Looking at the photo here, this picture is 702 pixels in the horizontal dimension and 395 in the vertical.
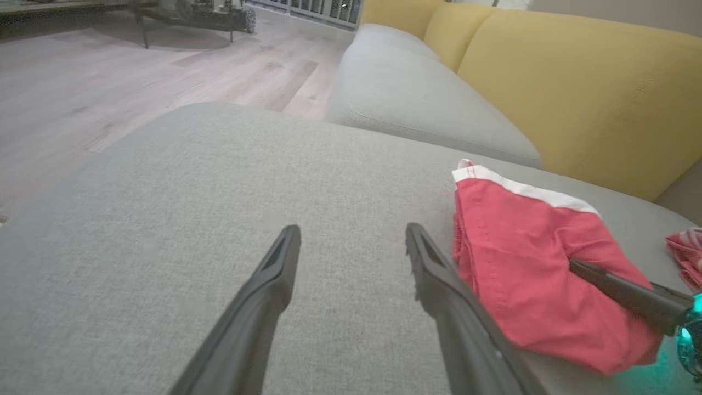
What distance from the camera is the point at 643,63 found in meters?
0.54

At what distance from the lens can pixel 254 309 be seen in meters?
0.07

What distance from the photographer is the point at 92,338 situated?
145mm

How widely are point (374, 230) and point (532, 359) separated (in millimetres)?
154

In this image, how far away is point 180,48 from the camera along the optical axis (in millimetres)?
1751

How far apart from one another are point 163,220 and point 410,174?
26.6 cm

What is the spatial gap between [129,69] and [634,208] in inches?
78.22

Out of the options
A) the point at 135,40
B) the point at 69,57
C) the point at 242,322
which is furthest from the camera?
the point at 135,40

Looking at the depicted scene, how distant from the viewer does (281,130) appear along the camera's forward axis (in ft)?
1.23

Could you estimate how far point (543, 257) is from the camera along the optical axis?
20.4cm

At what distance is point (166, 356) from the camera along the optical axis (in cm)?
14.7

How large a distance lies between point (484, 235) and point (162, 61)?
1957 millimetres

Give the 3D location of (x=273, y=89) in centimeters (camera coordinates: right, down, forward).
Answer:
(-44.9, -69.5, 154.5)

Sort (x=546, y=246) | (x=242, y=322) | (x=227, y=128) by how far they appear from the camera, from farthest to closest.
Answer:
(x=227, y=128)
(x=546, y=246)
(x=242, y=322)

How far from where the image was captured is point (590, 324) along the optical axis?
0.18 metres

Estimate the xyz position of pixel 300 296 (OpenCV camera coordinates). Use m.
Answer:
(-0.036, 0.061, 0.189)

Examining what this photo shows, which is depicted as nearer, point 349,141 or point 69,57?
point 349,141

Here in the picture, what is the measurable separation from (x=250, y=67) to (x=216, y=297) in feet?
6.44

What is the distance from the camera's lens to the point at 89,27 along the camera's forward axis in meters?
1.71

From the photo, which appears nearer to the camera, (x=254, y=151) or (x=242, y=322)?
(x=242, y=322)

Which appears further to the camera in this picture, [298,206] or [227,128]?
[227,128]

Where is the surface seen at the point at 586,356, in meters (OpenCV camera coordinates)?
(0.158, 0.099, 0.172)

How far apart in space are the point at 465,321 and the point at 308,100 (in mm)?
1629
